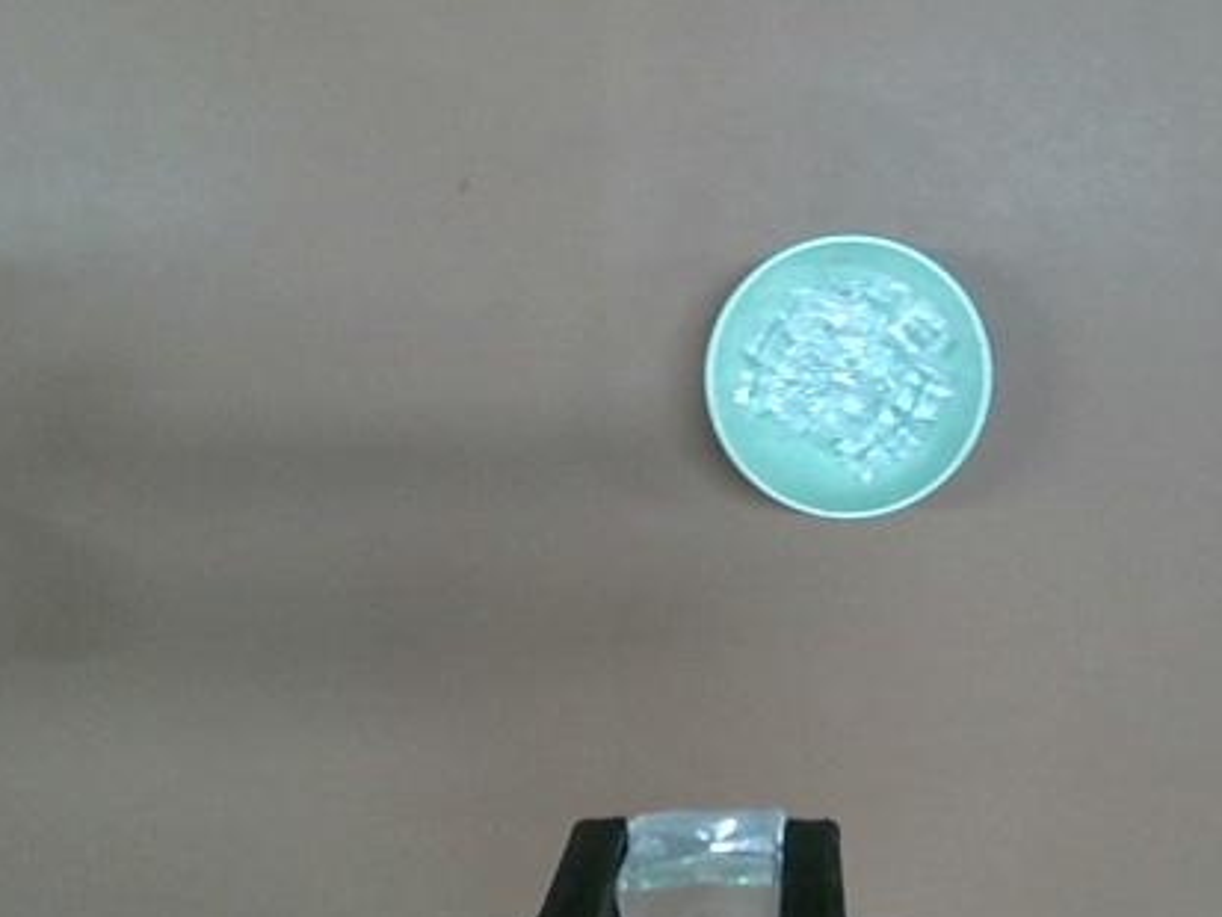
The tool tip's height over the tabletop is 17.5 in.
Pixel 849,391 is 0.9 in above the tabletop.
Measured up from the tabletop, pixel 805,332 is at 1.0 in.
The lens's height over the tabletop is 23.4 in.
